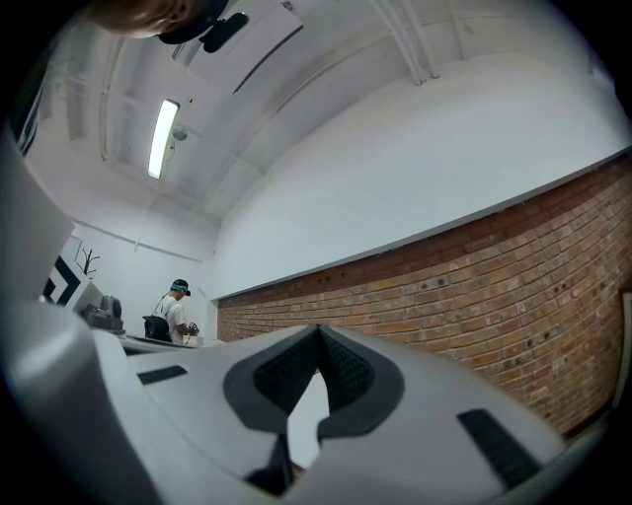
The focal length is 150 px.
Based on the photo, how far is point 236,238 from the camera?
83.06 inches

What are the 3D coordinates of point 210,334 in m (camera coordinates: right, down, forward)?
(-1.925, 1.489, 2.151)

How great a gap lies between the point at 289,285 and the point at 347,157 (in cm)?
117.7

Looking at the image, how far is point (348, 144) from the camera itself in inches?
43.54

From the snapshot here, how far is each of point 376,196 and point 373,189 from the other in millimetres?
58

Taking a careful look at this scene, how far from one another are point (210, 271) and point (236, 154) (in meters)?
2.253

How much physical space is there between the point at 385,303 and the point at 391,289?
8.3 centimetres

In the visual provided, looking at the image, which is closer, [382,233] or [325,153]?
[382,233]

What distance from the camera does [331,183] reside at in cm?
109.0

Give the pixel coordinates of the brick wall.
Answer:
[494,287]

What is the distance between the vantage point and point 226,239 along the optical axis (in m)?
2.469

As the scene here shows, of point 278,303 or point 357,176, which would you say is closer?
point 357,176

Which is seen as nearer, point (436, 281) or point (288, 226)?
point (436, 281)

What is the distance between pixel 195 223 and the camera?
8.961 feet

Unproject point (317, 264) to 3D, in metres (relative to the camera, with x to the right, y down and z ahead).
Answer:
(-0.002, 0.080, 0.956)

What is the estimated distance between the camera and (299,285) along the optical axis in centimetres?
120.4

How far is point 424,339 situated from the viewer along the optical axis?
1.896 ft

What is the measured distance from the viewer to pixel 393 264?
0.790 metres
